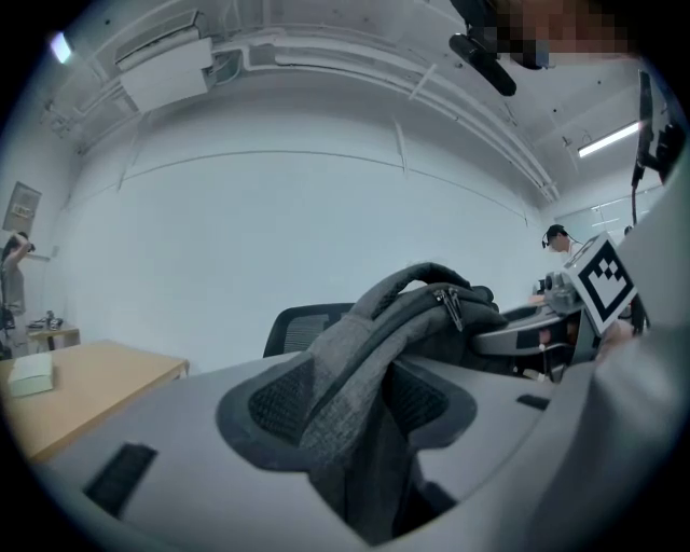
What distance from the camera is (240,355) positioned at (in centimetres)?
69.8

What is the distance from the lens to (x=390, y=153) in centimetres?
101.8

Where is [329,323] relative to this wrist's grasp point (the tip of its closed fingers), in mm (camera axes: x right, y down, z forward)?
(-42, 51, 230)

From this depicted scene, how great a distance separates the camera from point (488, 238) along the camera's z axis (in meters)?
1.196

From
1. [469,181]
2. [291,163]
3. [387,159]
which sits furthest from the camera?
[469,181]

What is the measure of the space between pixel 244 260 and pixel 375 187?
88.3 cm

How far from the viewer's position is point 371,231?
0.919 meters

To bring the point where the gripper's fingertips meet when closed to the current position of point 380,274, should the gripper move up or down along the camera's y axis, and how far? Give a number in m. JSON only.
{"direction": "up", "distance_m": 0.060}

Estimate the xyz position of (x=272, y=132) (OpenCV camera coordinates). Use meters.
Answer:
(-0.493, -0.970, 0.833)

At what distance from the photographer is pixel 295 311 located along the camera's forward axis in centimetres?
33.4

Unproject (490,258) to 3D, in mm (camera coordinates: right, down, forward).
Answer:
(1293, -156, 1175)

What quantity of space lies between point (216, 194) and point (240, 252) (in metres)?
0.402

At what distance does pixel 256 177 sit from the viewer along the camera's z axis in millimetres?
792

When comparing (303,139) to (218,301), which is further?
(303,139)

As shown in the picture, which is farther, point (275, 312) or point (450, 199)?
point (450, 199)

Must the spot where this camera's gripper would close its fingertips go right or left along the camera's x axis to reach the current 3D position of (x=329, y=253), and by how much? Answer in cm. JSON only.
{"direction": "left", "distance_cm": 9.3}

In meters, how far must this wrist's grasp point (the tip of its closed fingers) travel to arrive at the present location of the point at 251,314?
0.796

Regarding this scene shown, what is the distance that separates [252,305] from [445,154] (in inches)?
76.89

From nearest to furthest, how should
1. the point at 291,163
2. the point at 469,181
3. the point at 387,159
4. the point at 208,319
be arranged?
1. the point at 208,319
2. the point at 291,163
3. the point at 387,159
4. the point at 469,181

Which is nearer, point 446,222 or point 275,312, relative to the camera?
point 275,312

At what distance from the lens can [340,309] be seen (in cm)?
36.4

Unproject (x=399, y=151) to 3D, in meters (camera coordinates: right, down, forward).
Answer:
(0.415, -0.955, 1.041)

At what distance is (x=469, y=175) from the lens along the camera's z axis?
1.233 metres

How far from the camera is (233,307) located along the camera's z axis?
2.345ft

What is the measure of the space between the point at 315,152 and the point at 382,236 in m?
0.691

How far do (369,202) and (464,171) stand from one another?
1.184m

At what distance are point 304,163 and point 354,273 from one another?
2.415 feet
